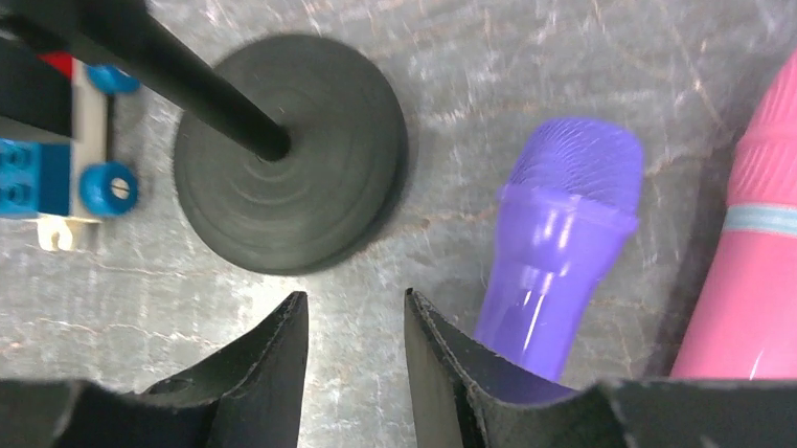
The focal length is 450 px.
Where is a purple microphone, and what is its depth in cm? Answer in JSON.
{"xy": [570, 192], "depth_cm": 14.5}
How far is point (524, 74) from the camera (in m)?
0.199
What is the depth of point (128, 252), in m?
0.237
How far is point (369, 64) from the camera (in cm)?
19.8
